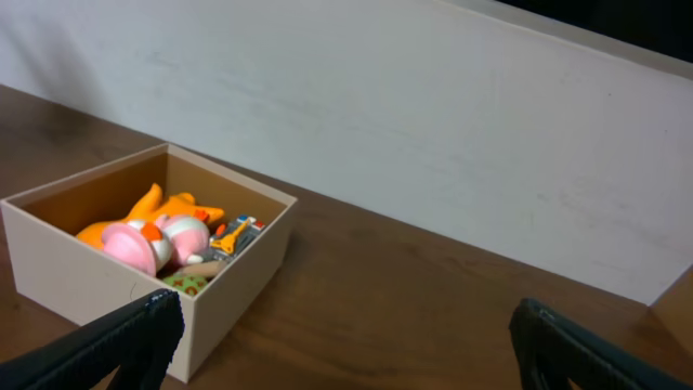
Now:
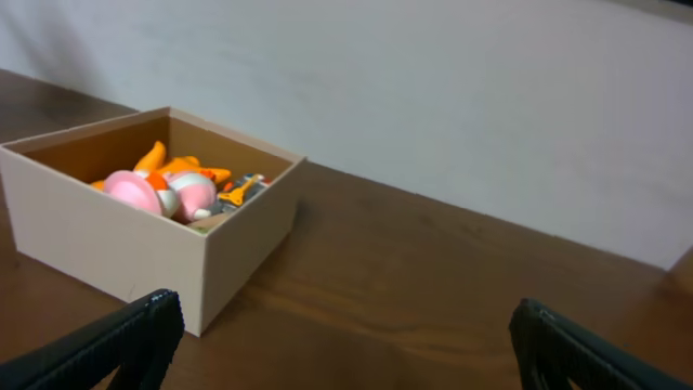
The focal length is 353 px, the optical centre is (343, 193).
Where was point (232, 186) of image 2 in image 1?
[224, 231]
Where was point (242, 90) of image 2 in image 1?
[240, 117]
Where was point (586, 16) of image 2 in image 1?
[576, 63]
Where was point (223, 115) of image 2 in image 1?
[222, 140]
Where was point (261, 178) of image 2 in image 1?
[253, 221]
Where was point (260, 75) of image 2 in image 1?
[258, 104]
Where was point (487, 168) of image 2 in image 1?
[478, 202]
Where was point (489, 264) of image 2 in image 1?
[474, 302]
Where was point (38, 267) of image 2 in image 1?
[35, 309]
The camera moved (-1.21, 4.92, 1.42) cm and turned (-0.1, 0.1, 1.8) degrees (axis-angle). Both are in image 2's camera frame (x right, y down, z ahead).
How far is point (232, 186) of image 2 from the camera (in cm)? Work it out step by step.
Same point in image 1: (224, 231)
Lens distortion: small
Without the rotation = (224, 231) rotated by (0.1, -0.1, -1.8) degrees = (225, 234)
Shift in y = 234 - 186 = 48 px
Pixels from centre = 234 - 193 = 41 px
Depth = (focal length × move down - pixels from centre × move ahead) / shift = (353 × 4.92 - 41 × 1.42) / 48 = (1736.76 - 58.22) / 48 = 1678.54 / 48 = 35.0 cm
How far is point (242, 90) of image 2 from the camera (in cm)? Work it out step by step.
Same point in image 1: (240, 117)
Lens distortion: small
Without the rotation = (240, 117) rotated by (0.1, -0.1, -1.8) degrees = (237, 120)
Shift in y = 120 - 90 = 30 px
Pixels from centre = 120 - 193 = -73 px
Depth = (focal length × move down - pixels from centre × move ahead) / shift = (353 × 4.92 - (-73) × 1.42) / 30 = (1736.76 - (-103.66)) / 30 = 1840.42 / 30 = 61.3 cm
